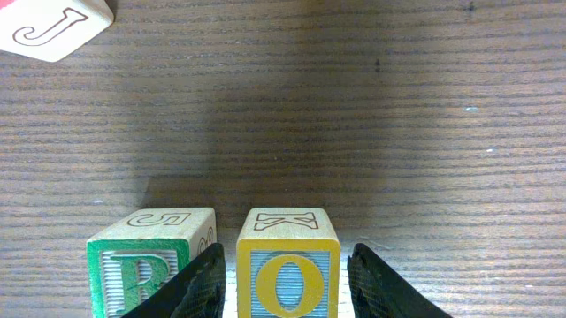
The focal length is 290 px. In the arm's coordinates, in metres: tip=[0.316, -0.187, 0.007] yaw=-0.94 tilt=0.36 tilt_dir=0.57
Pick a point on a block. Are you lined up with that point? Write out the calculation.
Block: at (287, 248)
Going straight down, the gripper lands at: (282, 260)
Gap right in the picture ≈ 0.001 m
Gap up in the picture ≈ 0.010 m
Picture right, in the arm's axes = (cos(yaw), sin(yaw)) = (cos(-0.94), sin(-0.94)) = (0.590, -0.808)
Picture up, in the arm's axes = (-sin(yaw), cos(yaw)) = (0.808, 0.590)
Move = gap right × picture right + gap up × picture up = 0.001 × (0.590, -0.808) + 0.010 × (0.808, 0.590) = (0.009, 0.005) m
Target = tip + move = (0.316, -0.187) + (0.009, 0.005) = (0.325, -0.182) m
Length of the move = √(0.009² + 0.005²) = 0.010 m
Lined up (within 0.02 m)? 0.010 < 0.02, so yes
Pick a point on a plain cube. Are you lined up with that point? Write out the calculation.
Plain cube: at (48, 26)
Going straight down, the gripper lands at: (282, 260)
Gap right in the picture ≈ -0.072 m
Gap up in the picture ≈ 0.074 m
Picture right, in the arm's axes = (cos(yaw), sin(yaw)) = (cos(-0.94), sin(-0.94)) = (0.590, -0.808)
Picture up, in the arm's axes = (-sin(yaw), cos(yaw)) = (0.808, 0.590)
Move = gap right × picture right + gap up × picture up = -0.072 × (0.590, -0.808) + 0.074 × (0.808, 0.590) = (0.017, 0.102) m
Target = tip + move = (0.316, -0.187) + (0.017, 0.102) = (0.333, -0.085) m
Length of the move = √(0.017² + 0.102²) = 0.103 m
Lined up (within 0.02 m)? 0.103 ≥ 0.02, so no
